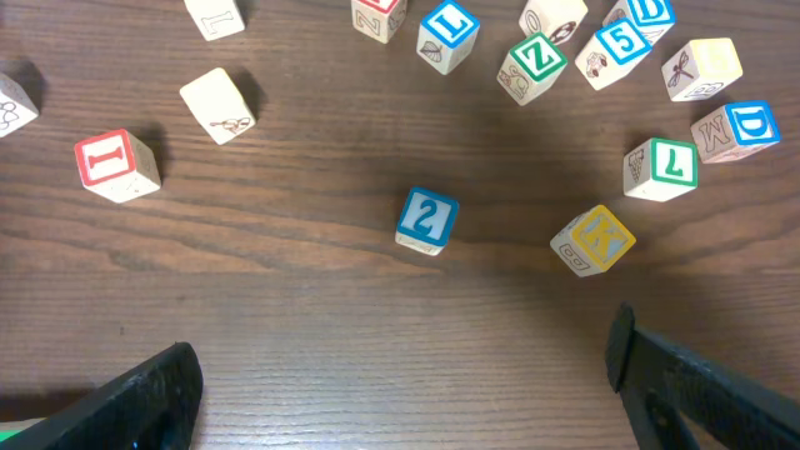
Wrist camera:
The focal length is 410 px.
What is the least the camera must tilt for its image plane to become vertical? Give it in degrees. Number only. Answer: 76
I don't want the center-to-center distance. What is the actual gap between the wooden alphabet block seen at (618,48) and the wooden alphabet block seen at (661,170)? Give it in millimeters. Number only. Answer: 51
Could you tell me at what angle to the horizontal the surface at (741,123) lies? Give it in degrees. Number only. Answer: 0
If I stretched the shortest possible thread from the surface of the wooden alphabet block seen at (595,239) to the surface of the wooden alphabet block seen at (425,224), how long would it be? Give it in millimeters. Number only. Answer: 63
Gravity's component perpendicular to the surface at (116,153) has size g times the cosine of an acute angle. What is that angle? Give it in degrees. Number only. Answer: 3
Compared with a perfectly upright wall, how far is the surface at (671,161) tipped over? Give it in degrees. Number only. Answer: 89
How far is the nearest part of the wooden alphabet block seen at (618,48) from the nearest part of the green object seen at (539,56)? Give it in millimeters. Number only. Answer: 25
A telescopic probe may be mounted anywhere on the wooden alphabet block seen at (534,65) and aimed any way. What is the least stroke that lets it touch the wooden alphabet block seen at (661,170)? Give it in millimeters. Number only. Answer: 68
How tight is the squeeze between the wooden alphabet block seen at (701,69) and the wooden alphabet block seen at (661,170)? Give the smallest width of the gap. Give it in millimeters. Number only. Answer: 51
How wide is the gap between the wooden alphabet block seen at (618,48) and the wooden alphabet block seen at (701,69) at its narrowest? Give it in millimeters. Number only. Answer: 26
